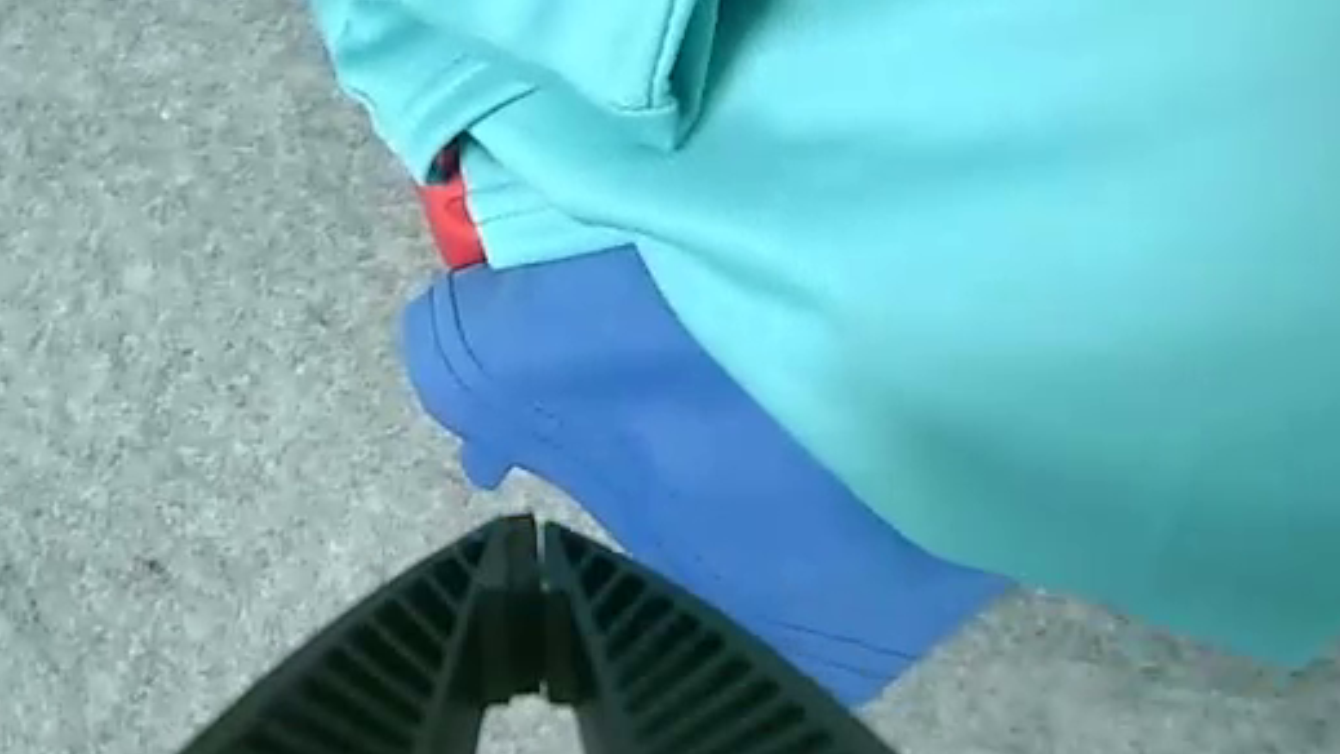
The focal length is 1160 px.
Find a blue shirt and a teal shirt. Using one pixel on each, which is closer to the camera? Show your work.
Blue shirt: at (639, 427), depth ≈ 23.6 cm
Teal shirt: at (1026, 166), depth ≈ 18.6 cm
Compare the depths: 18.6 < 23.6
Closer: teal shirt
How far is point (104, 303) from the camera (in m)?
0.33
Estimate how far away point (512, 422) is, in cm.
25.1
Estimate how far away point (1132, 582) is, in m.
0.20
